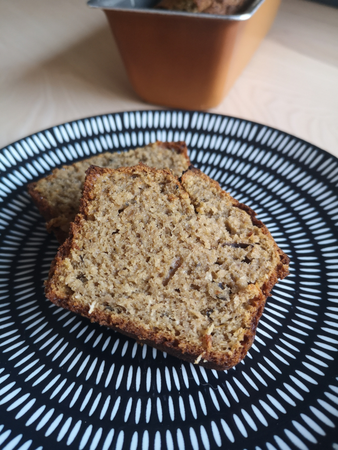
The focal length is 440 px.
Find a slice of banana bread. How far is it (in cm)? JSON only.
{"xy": [168, 263], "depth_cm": 19.7}
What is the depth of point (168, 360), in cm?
19.7
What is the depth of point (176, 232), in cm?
20.5
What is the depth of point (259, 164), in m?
0.269
